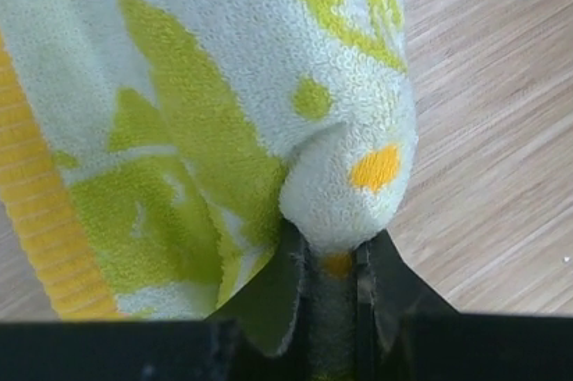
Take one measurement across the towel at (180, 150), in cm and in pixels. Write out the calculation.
Real size ≈ 9.4 cm
Endpoints: (2, 198), (410, 90)
Size in the image = √((410 - 2)² + (198 - 90)²) = 422 px
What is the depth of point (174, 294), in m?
0.129
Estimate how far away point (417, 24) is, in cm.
16.2
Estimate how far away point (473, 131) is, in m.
0.179
